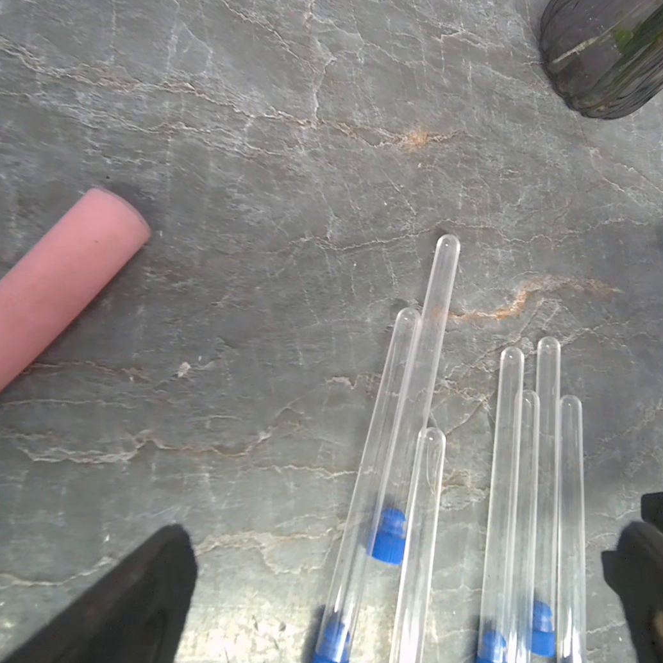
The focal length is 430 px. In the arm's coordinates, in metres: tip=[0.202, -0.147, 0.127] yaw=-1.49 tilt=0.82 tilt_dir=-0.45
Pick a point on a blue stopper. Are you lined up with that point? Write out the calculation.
Blue stopper: pixel (391, 531)
Going straight down, the gripper lands at: (274, 479)
Offset right in the picture: about 0.053 m
Offset up in the picture: about -0.024 m
Picture right, in the arm's axes = (cos(yaw), sin(yaw)) = (cos(-1.49), sin(-1.49)) = (0.081, -0.997)
Picture up, in the arm's axes = (-sin(yaw), cos(yaw)) = (0.997, 0.081)
Move = offset right * picture right + offset up * picture up = 0.053 * (0.081, -0.997) + (-0.024) * (0.997, 0.081) = (-0.020, -0.055) m
Goal = tip + move = (0.202, -0.147) + (-0.020, -0.055) = (0.182, -0.202) m
Distance to move = sqrt((-0.020)^2 + (-0.055)^2) = 0.059 m
Lined up (within 0.02 m)? 0.059 >= 0.02, so no
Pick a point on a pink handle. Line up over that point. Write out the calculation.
Pink handle: pixel (45, 291)
Going straight down, the gripper lands at: (274, 479)
Offset right in the picture: about -0.086 m
Offset up in the picture: about 0.066 m
Picture right, in the arm's axes = (cos(yaw), sin(yaw)) = (cos(-1.49), sin(-1.49)) = (0.081, -0.997)
Picture up, in the arm's axes = (-sin(yaw), cos(yaw)) = (0.997, 0.081)
Move = offset right * picture right + offset up * picture up = -0.086 * (0.081, -0.997) + 0.066 * (0.997, 0.081) = (0.059, 0.091) m
Goal = tip + move = (0.202, -0.147) + (0.059, 0.091) = (0.261, -0.056) m
Distance to move = sqrt(0.059^2 + 0.091^2) = 0.108 m
Lined up already (within 0.02 m)? 0.108 >= 0.02, so no
